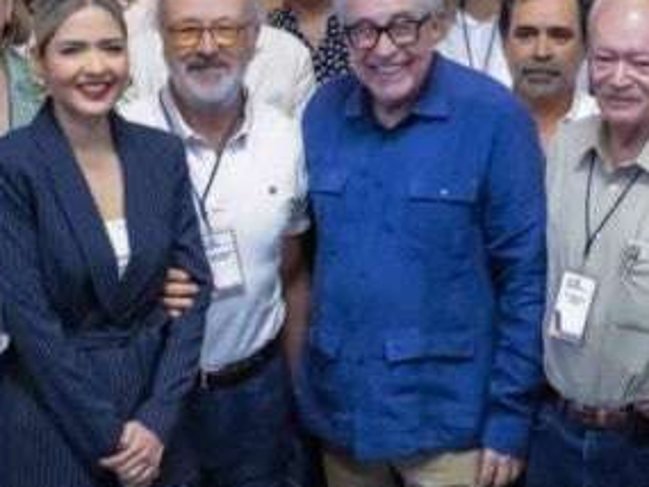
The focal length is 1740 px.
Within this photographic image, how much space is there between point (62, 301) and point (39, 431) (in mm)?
225

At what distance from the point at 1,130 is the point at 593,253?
1.63 m

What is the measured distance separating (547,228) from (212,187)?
0.62 m

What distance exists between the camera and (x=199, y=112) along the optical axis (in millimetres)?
3259

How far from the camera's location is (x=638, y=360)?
2945 mm

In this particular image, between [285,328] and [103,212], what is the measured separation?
50cm

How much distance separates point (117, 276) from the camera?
119 inches

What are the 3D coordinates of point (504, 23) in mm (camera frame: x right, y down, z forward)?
(449, -549, 4327)

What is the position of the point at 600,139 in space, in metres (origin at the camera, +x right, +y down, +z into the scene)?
(0.49, -0.18, 3.08)

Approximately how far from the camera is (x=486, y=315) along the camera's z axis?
3.16 metres

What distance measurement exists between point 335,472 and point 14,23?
61.8 inches

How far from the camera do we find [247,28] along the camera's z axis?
326 centimetres

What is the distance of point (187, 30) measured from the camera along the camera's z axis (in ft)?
10.5

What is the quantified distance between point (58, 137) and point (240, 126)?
1.24ft

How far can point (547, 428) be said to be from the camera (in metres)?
3.09

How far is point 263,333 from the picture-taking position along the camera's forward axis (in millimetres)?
3255

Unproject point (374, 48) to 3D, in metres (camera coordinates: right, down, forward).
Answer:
(0.09, -0.35, 3.11)

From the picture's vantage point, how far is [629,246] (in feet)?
9.67
